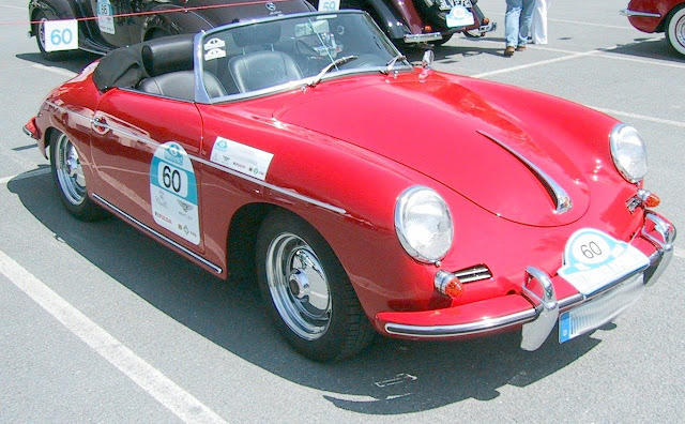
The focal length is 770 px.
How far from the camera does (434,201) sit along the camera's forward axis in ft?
9.61

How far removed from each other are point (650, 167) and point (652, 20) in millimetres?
5299

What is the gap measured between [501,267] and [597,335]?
34.4 inches

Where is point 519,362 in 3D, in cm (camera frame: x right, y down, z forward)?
(76, 65, 333)

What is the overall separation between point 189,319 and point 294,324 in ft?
2.07

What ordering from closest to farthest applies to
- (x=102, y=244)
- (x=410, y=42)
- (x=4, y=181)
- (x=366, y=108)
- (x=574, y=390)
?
(x=574, y=390) < (x=366, y=108) < (x=102, y=244) < (x=4, y=181) < (x=410, y=42)

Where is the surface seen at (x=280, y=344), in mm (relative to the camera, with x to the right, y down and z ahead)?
(-284, 610, 3562)

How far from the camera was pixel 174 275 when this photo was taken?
14.1ft

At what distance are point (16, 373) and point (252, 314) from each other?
1.10 meters

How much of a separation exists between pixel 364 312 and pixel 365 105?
1162 mm

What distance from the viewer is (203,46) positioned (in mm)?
4090

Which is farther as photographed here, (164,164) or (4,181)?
(4,181)

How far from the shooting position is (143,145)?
13.1 feet

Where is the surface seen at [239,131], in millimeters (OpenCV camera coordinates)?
(-475, -372, 3555)

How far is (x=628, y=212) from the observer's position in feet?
11.3

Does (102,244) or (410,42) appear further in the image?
(410,42)

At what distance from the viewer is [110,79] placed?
4523mm

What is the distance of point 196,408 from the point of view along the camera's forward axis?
310 centimetres

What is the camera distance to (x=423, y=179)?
316cm

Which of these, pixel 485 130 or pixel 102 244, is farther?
pixel 102 244

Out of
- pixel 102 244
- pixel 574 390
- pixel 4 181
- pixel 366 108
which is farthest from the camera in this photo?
pixel 4 181

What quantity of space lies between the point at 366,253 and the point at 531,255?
2.16 ft

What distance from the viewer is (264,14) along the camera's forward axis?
28.2 ft
